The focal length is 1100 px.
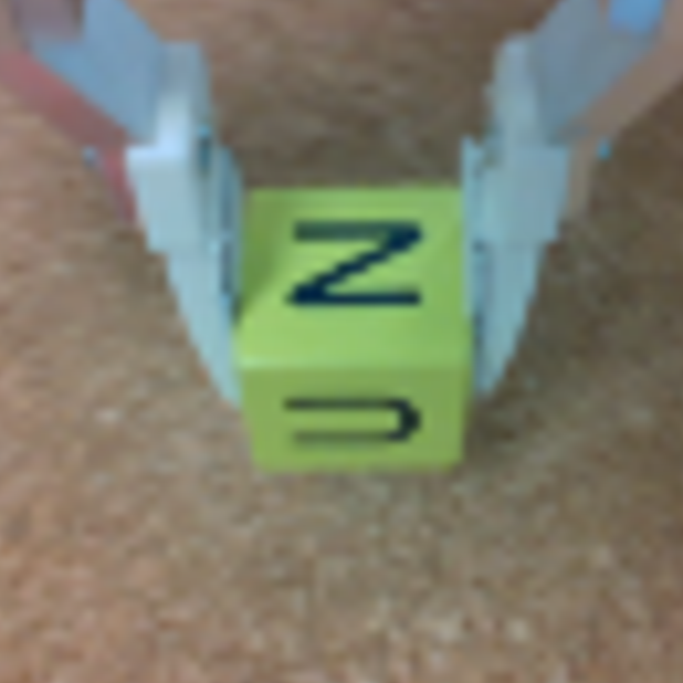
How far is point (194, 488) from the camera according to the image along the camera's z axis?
22.9 centimetres

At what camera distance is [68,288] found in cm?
25.8

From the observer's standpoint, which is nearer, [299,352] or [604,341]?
[299,352]

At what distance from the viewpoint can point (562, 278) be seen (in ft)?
0.78

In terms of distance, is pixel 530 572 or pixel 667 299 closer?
pixel 530 572

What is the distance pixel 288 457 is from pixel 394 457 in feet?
0.06

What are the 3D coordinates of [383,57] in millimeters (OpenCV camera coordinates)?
(11, -71, 275)

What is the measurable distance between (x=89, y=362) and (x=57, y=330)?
12 millimetres

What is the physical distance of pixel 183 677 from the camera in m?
0.21

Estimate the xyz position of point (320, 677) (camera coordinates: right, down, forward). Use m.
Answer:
(-0.004, 0.063, 0.207)

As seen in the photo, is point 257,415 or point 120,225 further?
point 120,225

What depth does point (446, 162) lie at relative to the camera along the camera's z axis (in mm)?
256

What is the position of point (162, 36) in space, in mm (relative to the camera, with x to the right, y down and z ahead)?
(-46, -79, 291)

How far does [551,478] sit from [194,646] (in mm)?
76

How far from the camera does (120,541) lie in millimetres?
226

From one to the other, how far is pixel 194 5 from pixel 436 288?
0.521 feet

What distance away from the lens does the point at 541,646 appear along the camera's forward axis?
0.20m

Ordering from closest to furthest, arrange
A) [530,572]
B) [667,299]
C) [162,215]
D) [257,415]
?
[162,215] < [257,415] < [530,572] < [667,299]

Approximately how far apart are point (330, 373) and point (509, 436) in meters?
0.07

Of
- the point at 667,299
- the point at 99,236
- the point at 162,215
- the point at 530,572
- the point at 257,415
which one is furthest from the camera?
the point at 99,236

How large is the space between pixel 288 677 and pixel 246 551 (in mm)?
26

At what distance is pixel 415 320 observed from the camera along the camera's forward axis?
16.6cm

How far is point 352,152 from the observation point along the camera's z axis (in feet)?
0.86
